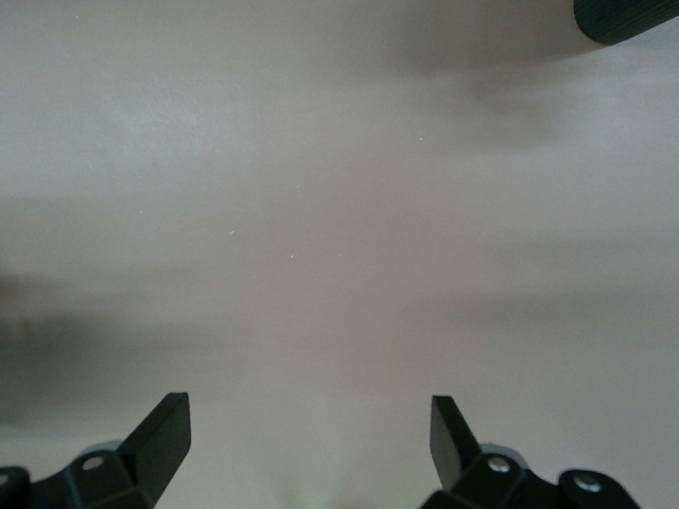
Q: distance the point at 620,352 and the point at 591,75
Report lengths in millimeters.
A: 379
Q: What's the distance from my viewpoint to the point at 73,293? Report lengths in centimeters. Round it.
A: 61
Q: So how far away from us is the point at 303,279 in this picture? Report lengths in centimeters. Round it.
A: 58
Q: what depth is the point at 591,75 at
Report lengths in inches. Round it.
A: 20
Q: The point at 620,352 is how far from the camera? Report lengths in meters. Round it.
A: 0.58
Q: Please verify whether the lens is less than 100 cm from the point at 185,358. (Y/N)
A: Y.
